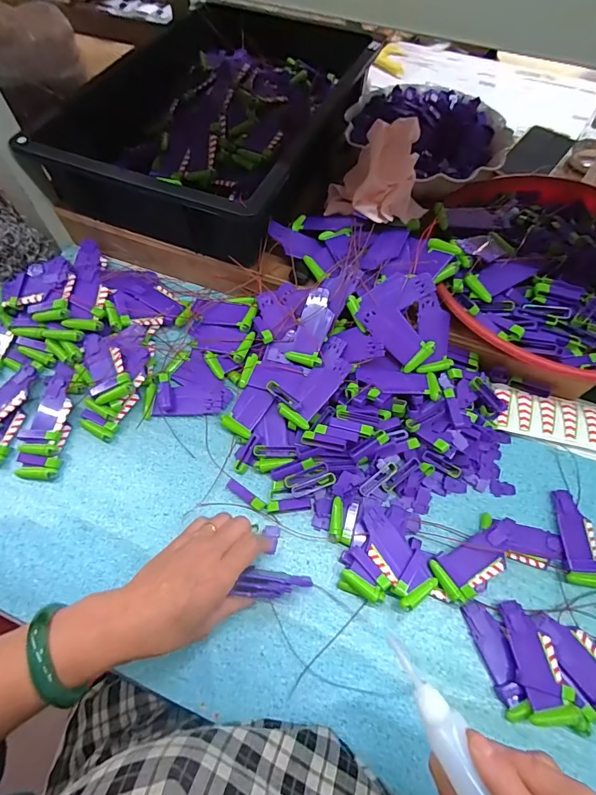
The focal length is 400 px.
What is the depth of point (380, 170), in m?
0.425
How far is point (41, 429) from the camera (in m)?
0.444
